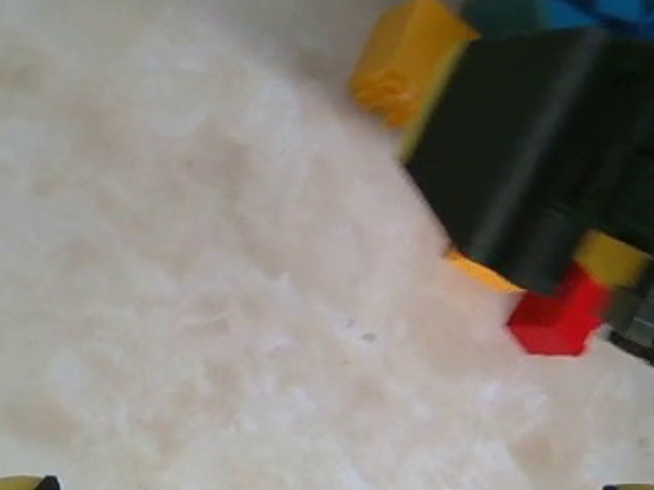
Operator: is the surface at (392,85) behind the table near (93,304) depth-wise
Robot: yep
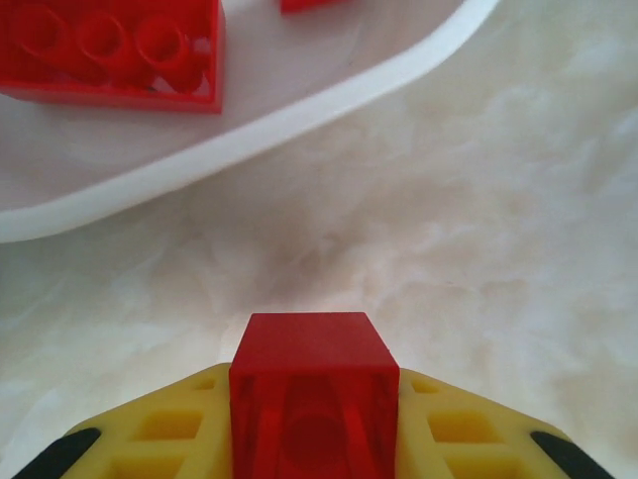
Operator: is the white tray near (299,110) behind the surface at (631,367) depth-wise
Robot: nope
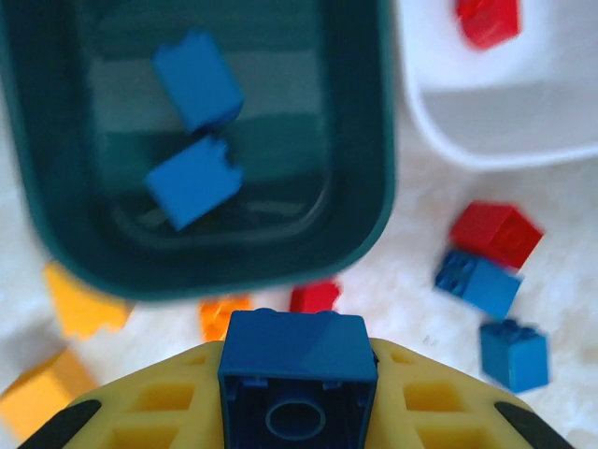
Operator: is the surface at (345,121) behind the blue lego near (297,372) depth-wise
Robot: yep
